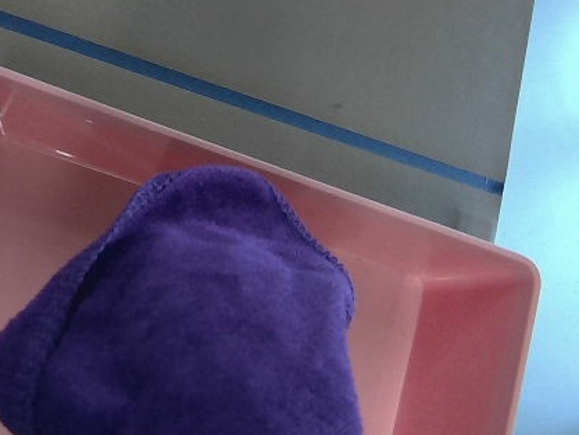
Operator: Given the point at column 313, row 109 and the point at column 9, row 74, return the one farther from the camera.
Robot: point at column 313, row 109
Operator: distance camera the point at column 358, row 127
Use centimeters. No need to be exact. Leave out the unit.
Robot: 46
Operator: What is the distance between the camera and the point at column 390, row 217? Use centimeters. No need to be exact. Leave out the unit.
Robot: 35
